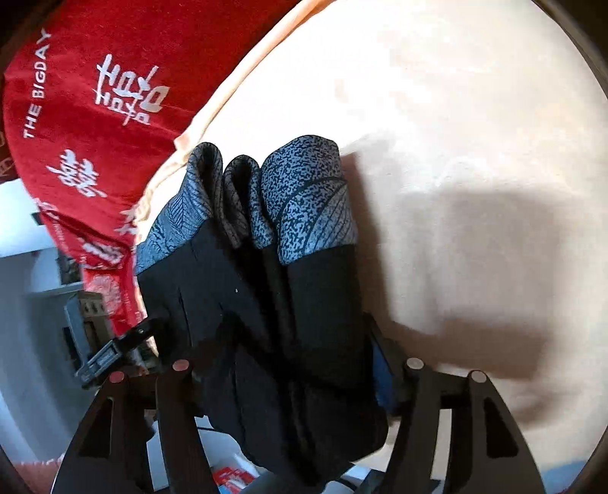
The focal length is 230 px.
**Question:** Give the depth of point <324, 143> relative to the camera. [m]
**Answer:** 0.099 meters

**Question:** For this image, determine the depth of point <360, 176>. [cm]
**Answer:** 12.4 centimeters

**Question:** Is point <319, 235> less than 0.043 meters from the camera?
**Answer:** no

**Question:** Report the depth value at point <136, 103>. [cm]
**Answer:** 23.1 centimeters

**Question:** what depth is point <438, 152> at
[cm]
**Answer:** 9.3 centimeters

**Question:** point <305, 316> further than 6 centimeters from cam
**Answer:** yes

